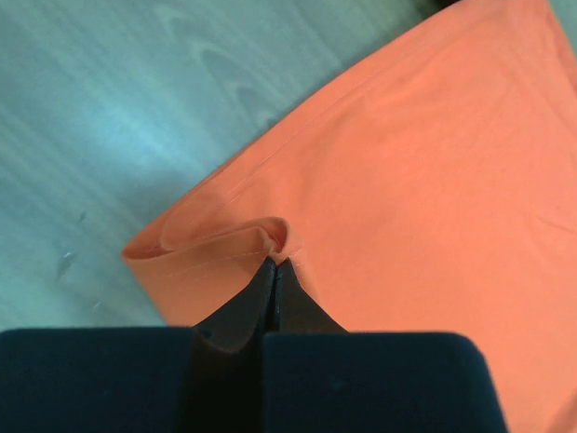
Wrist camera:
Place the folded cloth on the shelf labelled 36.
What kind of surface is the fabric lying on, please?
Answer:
A blue-green wood-grain surface
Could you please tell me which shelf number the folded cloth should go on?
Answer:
The folded cloth should go on shelf 36.
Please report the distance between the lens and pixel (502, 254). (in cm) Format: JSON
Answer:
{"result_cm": 28.7}
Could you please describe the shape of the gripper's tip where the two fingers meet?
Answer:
The fingers taper together to a narrow point.
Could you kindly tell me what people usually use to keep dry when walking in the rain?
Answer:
People usually use an umbrella or a raincoat to keep dry.
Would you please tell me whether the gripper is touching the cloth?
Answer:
Yes, the gripper's tip is at a fold of the cloth.
